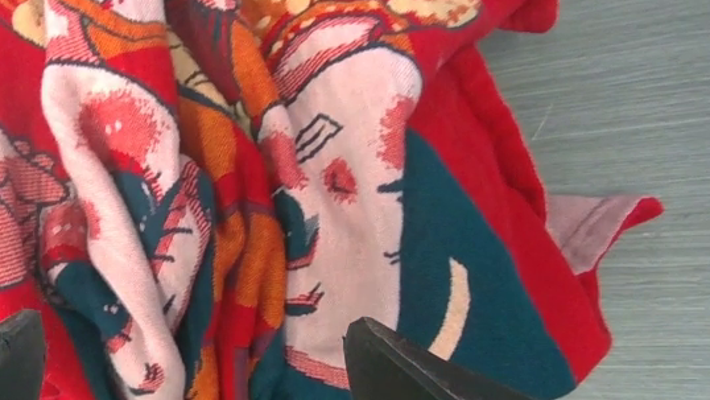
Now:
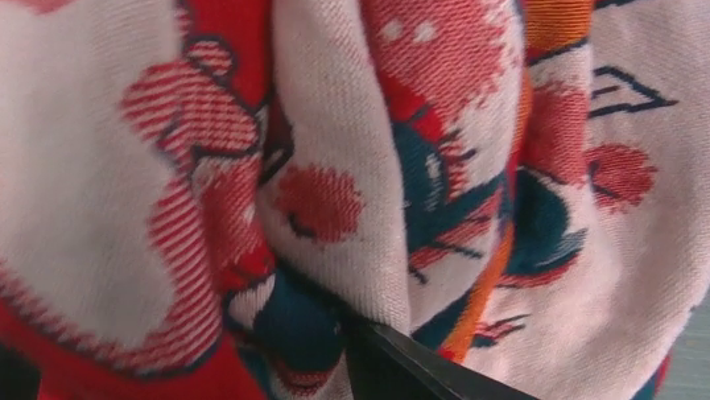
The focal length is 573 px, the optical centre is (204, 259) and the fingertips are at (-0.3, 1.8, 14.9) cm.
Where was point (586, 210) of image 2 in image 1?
[314, 202]
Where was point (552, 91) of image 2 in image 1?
[269, 136]
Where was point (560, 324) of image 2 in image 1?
[339, 284]
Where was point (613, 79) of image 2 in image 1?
[322, 121]
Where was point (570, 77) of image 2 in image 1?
[272, 125]
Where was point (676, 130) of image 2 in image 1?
[346, 142]
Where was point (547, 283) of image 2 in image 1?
[313, 256]
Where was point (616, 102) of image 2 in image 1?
[327, 133]
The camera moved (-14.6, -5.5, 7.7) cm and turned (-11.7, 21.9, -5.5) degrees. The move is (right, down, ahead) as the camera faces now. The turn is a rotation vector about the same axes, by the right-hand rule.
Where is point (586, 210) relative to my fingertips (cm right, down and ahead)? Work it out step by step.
In image 1: (314, 202)
Lens distortion: small
With the camera's turn undone = (314, 202) rotated by (11.7, -21.9, 5.5) degrees = (103, 79)
Disparity in x = 103 - 586 = -483 px
Pixels from centre = 103 - 204 = -101 px
Depth = (focal length * move right - pixels from centre * move ahead) / disparity = (573 * (-14.6) - (-101) * 7.7) / (-483) = (-8365.8 - (-777.7)) / (-483) = -7588.1 / (-483) = 15.7 cm
Right of the camera = (x - centre x) * depth / focal length = (586 - 204) * 15.7 / 573 = 10.5 cm
Down from the camera = (y - centre y) * depth / focal length = (210 - 259) * 15.7 / 573 = -1.3 cm
From the fingertips = (right, down, depth) - fingertips = (10.5, -1.3, 15.7) - (-0.3, 1.8, 14.9) = (10.8, -3.1, 0.8) cm
Between the fingers? no
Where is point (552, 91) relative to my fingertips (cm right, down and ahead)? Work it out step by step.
In image 1: (269, 136)
Lens distortion: small
With the camera's turn undone = (269, 136) rotated by (11.7, -21.9, 5.5) degrees = (61, -4)
Disparity in x = 61 - 552 = -491 px
Pixels from centre = 61 - 204 = -143 px
Depth = (focal length * move right - pixels from centre * move ahead) / disparity = (573 * (-14.6) - (-143) * 7.7) / (-491) = (-8365.8 - (-1101.1)) / (-491) = -7264.7 / (-491) = 14.8 cm
Right of the camera = (x - centre x) * depth / focal length = (552 - 204) * 14.8 / 573 = 9.0 cm
Down from the camera = (y - centre y) * depth / focal length = (91 - 259) * 14.8 / 573 = -4.3 cm
From the fingertips = (right, down, depth) - fingertips = (9.0, -4.3, 14.8) - (-0.3, 1.8, 14.9) = (9.3, -6.1, -0.1) cm
Between the fingers? no
